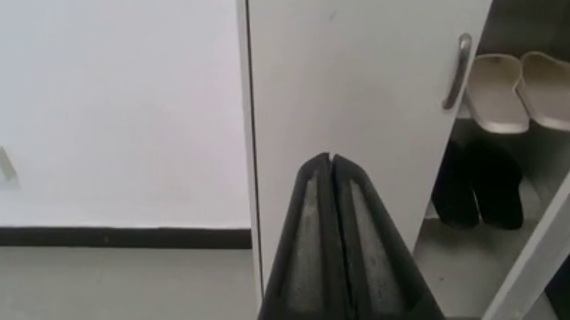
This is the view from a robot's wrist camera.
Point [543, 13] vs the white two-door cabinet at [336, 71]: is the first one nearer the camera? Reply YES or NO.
NO

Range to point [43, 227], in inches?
Close to 48.1 in.

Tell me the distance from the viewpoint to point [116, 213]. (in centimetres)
Point [116, 213] sits about 119.3 cm away.

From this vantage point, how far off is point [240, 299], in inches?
About 45.6 in.

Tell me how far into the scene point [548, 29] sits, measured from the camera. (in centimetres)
Depth: 87.0 cm.

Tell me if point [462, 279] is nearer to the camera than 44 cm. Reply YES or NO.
NO

